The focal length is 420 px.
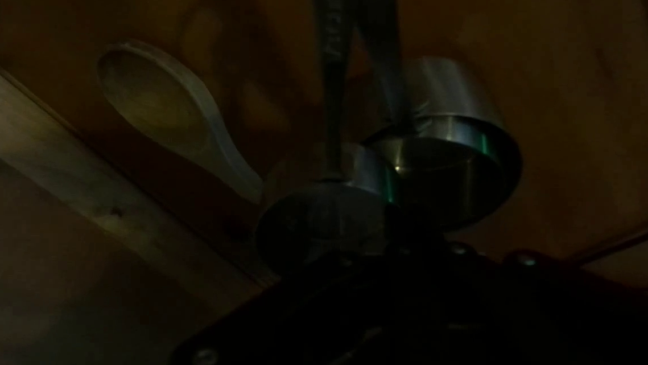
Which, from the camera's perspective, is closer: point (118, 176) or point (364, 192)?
point (364, 192)

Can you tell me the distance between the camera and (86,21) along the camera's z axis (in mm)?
219

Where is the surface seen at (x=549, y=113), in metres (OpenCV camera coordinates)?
(0.109, -0.034, 0.199)

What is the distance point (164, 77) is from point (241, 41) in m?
0.05

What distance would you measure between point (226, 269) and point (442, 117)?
0.772 feet

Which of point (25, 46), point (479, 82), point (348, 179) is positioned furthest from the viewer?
point (25, 46)

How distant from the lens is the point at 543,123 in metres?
0.20

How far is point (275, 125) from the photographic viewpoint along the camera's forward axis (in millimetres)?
241

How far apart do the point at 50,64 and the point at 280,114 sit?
0.450ft

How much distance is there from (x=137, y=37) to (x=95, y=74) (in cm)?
3.4

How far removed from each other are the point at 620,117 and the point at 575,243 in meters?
0.09

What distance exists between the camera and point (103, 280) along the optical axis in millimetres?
270

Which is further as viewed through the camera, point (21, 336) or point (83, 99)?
point (83, 99)

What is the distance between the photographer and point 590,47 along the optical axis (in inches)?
6.85

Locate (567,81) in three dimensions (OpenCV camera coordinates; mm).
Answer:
(110, -46, 186)

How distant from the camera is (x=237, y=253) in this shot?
339 mm

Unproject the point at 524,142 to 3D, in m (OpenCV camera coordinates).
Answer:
(0.103, -0.021, 0.213)

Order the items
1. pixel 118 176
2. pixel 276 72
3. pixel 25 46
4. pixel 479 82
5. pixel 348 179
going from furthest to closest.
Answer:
pixel 118 176
pixel 25 46
pixel 276 72
pixel 479 82
pixel 348 179

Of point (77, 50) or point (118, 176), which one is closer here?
point (77, 50)

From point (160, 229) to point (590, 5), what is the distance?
0.943ft

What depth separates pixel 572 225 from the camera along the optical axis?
245 mm

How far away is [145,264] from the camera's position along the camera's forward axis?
293mm

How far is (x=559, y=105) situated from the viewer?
0.641 ft
